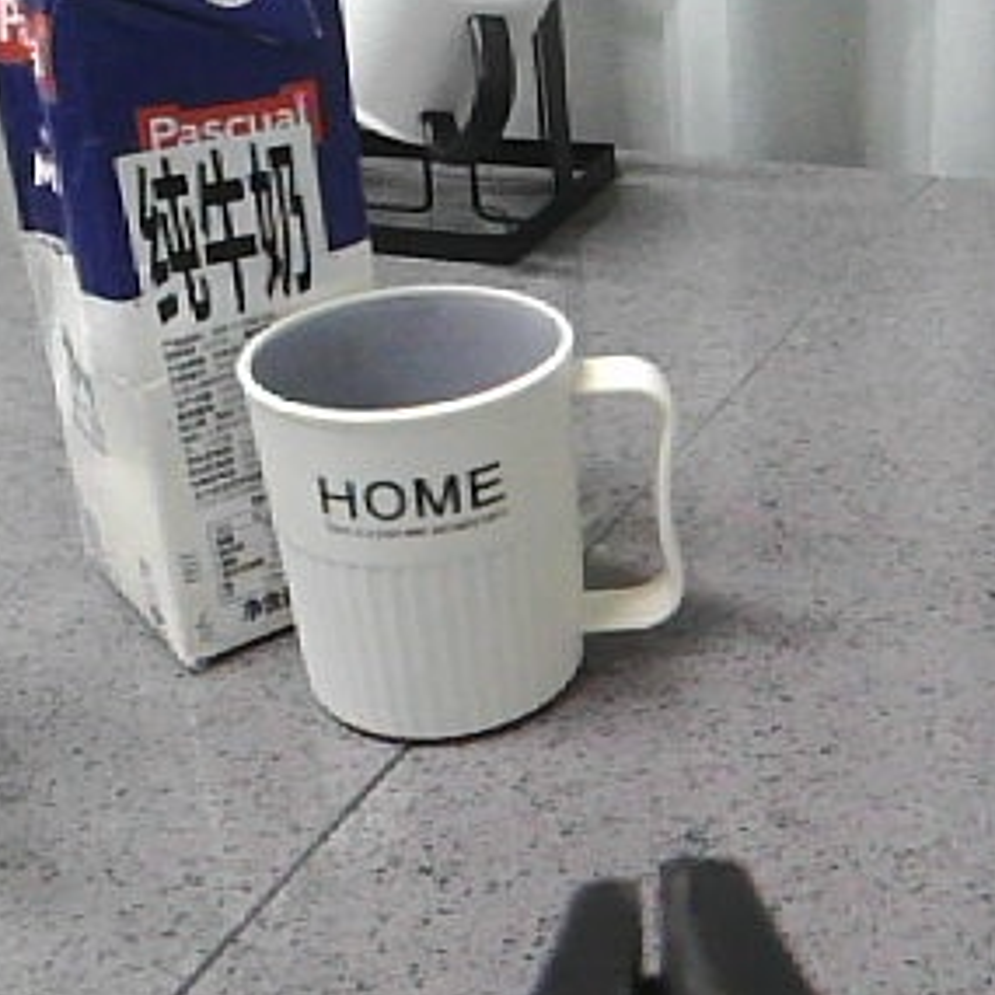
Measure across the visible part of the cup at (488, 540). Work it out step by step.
Physical size ≈ 11.4 cm
Endpoints: (434, 288), (526, 711)
Apparent size = √((526 - 434)² + (711 - 288)²) = 433 px
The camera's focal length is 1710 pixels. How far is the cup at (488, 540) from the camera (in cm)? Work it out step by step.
Distance = focal length × physical size / apparent size = 1710 × 11.4 / 433 = 45.0 cm
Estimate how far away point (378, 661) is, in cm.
43.3
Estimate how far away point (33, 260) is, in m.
0.464
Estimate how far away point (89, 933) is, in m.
0.392
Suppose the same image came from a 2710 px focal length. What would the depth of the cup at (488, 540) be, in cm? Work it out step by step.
Distance = focal length × physical size / apparent size = 2710 × 11.4 / 433 = 71.3 cm
